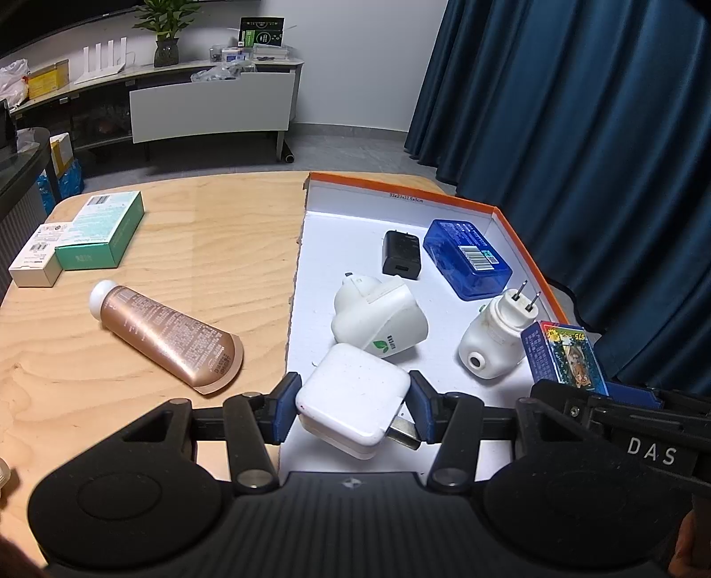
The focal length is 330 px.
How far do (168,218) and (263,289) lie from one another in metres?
0.158

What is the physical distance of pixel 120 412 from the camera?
0.169 metres

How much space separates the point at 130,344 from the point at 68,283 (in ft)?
0.399

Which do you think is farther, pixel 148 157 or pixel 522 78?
pixel 148 157

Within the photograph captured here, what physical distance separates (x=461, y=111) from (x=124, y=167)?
1524 millimetres

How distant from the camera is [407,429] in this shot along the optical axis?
4.94 inches

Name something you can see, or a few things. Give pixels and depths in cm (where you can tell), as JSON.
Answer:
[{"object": "green box", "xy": [105, 231], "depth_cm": 23.9}, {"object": "white square charger", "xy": [353, 400], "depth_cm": 12.9}, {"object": "black adapter", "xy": [401, 259], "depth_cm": 29.9}, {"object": "bronze tube", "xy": [164, 338], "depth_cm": 19.3}, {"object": "white pronged plug-in", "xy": [492, 343], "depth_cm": 21.8}, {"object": "small white box", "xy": [38, 256]}]

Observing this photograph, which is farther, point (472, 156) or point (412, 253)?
point (472, 156)

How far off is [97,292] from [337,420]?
20.0 centimetres

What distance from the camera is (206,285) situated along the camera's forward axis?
0.262 meters

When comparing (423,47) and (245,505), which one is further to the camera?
(423,47)

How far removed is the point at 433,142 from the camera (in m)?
1.499

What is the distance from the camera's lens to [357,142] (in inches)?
64.50

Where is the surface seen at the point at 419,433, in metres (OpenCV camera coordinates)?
(0.025, 0.048, 0.116)

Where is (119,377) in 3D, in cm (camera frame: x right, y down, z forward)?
(-16.2, 5.0, 18.5)

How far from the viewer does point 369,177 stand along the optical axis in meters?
0.468

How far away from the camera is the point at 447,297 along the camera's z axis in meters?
0.305

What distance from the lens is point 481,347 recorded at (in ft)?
0.737
